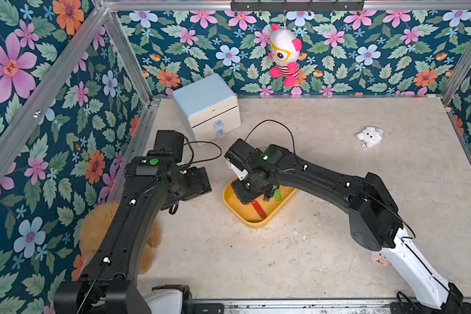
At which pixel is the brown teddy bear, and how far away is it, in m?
(96, 221), 0.701 m
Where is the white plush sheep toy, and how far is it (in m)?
(371, 137), 1.063 m
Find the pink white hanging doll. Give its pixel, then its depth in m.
(285, 47), 0.981 m
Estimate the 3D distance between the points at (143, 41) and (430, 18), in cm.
95.6
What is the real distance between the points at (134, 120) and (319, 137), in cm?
70.9
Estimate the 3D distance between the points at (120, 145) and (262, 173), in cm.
67.0
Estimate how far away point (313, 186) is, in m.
0.62
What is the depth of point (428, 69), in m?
1.17
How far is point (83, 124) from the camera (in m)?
0.90
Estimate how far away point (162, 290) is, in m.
0.66
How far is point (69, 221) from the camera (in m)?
0.84
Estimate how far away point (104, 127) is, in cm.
100.8
